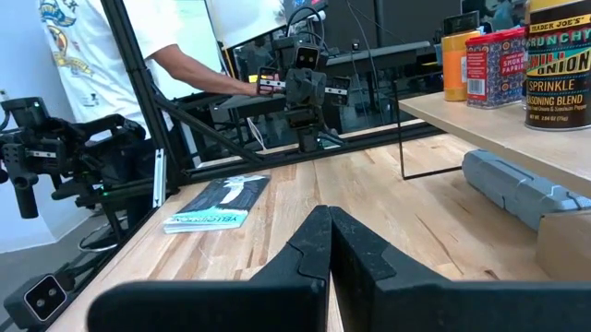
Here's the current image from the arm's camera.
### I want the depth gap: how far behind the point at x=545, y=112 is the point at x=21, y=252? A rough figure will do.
roughly 2.14 m

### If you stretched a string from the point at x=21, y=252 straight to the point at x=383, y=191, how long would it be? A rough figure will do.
roughly 3.11 m

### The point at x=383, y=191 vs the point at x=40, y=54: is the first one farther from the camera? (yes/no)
no

